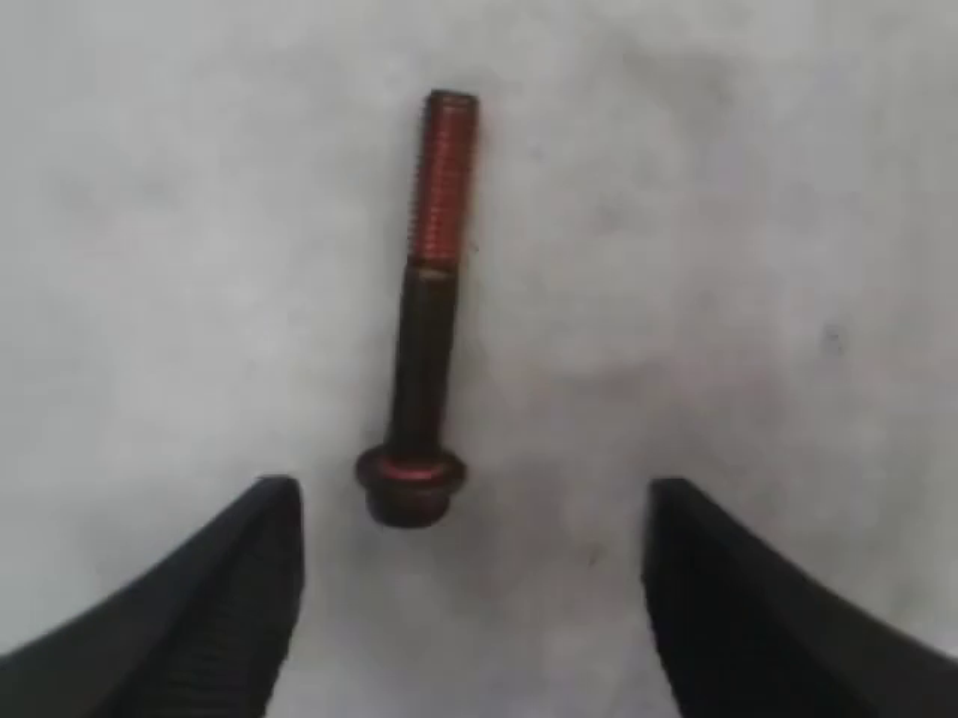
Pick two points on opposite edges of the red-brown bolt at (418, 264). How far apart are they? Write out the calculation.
Physical size: about 7.4 cm
Opposite edges: (408, 527), (424, 107)
Apparent size = sqrt((424 - 408)^2 + (527 - 107)^2) = 420 px
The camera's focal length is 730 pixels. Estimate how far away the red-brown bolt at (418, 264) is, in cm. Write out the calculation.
Depth = focal length * physical size / apparent size = 730 * 7.4 / 420 = 12.9 cm
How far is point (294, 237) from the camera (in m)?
0.13
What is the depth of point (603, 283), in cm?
13.8
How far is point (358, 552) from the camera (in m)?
0.15
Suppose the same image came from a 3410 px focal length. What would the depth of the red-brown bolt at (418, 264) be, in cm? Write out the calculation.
Depth = focal length * physical size / apparent size = 3410 * 7.4 / 420 = 60.1 cm
